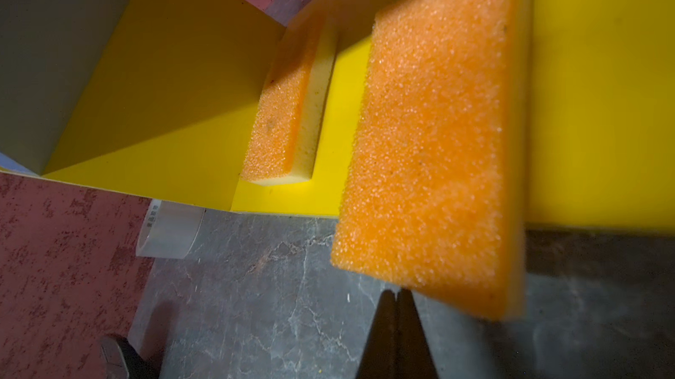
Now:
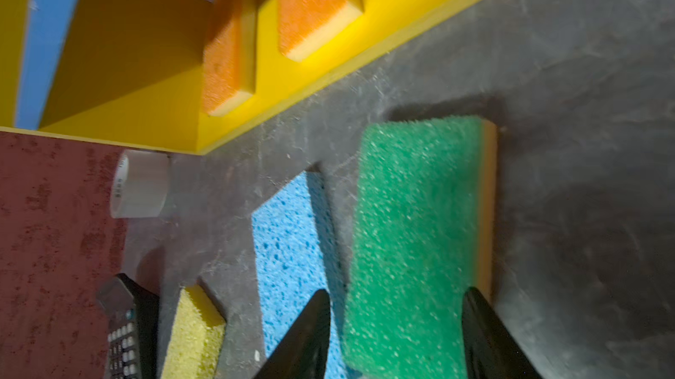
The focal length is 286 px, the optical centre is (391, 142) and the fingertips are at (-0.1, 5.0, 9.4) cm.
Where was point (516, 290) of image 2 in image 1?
out of view
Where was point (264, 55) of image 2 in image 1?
[330, 125]
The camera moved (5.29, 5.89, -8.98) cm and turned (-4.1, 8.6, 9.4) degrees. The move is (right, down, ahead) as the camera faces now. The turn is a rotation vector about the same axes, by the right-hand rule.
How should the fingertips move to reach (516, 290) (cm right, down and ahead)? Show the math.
Same point in image 1: out of view, so can't triangulate
Depth ≈ 11.9 cm
Right of the camera ≈ 5.2 cm
Down from the camera ≈ 5.8 cm
From the fingertips = (right, down, depth) - fingertips = (5.2, 5.8, 11.9) - (-0.1, 5.0, 9.4) = (5.3, 0.8, 2.5) cm
Would closing now pinch that exact spot? no
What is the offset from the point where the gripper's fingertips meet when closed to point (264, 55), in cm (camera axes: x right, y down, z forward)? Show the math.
Same point in image 1: (330, 125)
Lens distortion: small, but non-square pixels can throw off triangulation
Depth ≈ 26.4 cm
Right of the camera ≈ -11.8 cm
Down from the camera ≈ -7.5 cm
From the fingertips = (right, down, depth) - fingertips = (-11.8, -7.5, 26.4) - (-0.1, 5.0, 9.4) = (-11.7, -12.5, 17.0) cm
Would closing now pinch that exact spot? no
